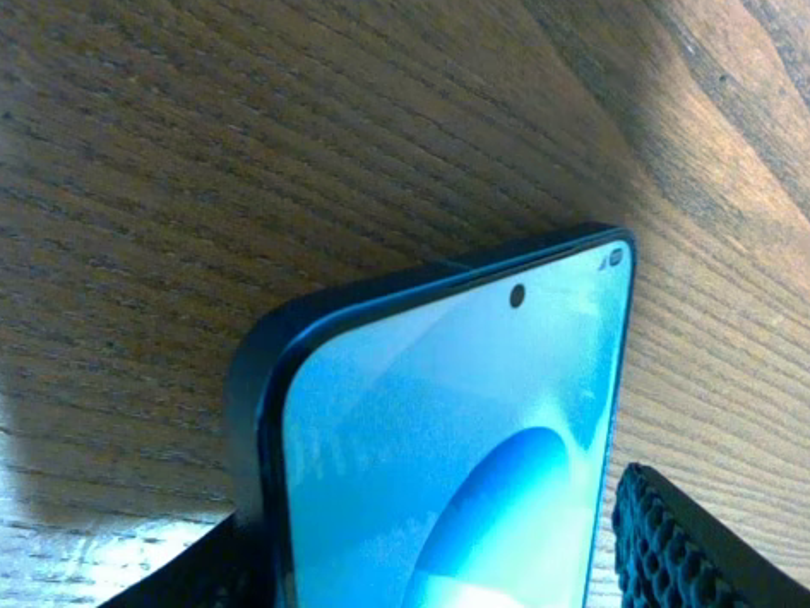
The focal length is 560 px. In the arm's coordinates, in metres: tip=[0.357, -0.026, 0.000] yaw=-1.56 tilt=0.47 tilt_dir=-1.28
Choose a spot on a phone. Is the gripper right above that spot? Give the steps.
Phone: at (422, 384)
Going straight down, the gripper lands at: (468, 496)
Offset right in the picture ~ -0.011 m
Offset up in the picture ~ 0.027 m
Picture right, in the arm's axes = (cos(yaw), sin(yaw)) = (cos(-1.56), sin(-1.56)) = (0.011, -1.000)
Picture up, in the arm's axes = (-sin(yaw), cos(yaw)) = (1.000, 0.011)
Move = offset right * picture right + offset up * picture up = -0.011 * (0.011, -1.000) + 0.027 * (1.000, 0.011) = (0.027, 0.011) m
Target = tip + move = (0.357, -0.026) + (0.027, 0.011) = (0.384, -0.015) m
Length of the move = sqrt(0.027**2 + 0.011**2) = 0.029 m
Lined up (within 0.02 m)? 0.029 >= 0.02, so no
